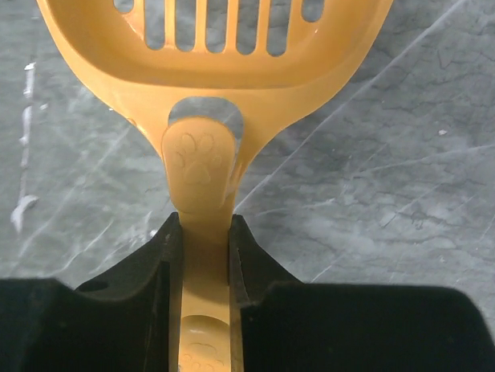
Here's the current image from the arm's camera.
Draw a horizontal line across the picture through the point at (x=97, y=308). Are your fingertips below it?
No.
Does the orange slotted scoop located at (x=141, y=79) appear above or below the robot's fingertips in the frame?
The orange slotted scoop located at (x=141, y=79) appears above the robot's fingertips in the frame.
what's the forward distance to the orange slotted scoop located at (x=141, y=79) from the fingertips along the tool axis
Roughly 0.6 inches ahead of the tips.
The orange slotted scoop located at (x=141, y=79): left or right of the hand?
Left, I think.
